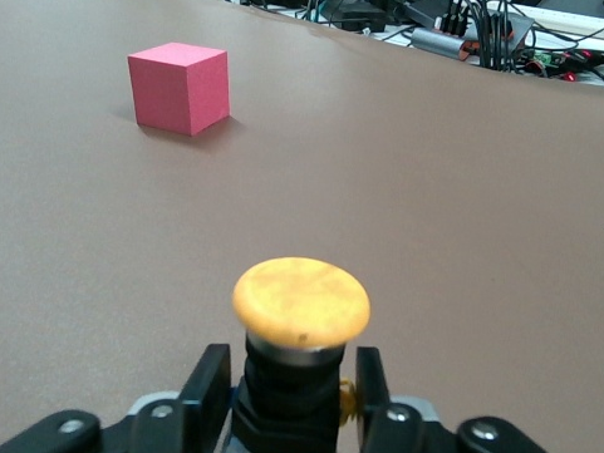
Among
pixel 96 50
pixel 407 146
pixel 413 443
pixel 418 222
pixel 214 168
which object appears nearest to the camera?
pixel 413 443

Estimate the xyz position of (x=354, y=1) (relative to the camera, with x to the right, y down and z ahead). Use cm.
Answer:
(10.2, -43.7, 92.4)

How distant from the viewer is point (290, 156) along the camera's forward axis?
1.265ft

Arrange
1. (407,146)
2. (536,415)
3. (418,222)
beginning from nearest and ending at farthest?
(536,415), (418,222), (407,146)

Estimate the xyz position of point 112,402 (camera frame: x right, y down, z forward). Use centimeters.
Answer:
(-7.4, 6.9, 19.6)

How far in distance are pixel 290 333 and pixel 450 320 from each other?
0.14m

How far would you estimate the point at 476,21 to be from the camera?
663 mm

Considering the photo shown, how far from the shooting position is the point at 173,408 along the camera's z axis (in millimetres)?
121

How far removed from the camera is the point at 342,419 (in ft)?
0.48

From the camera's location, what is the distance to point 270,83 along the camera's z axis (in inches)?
21.33

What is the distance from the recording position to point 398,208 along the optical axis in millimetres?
323

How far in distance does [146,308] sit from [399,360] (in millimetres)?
123

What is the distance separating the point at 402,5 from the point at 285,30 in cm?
28.5

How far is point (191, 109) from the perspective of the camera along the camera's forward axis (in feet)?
1.31

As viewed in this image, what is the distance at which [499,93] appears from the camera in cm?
54.0

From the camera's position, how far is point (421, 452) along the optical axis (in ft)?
0.34

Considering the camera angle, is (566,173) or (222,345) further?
(566,173)

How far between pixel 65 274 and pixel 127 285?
0.115 feet

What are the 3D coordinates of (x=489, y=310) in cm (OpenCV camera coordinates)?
(9.4, 4.2, 24.3)

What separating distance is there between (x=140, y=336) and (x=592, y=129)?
0.44 meters

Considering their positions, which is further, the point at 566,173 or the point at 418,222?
the point at 566,173

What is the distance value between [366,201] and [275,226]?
68mm

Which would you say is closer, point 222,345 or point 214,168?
point 222,345
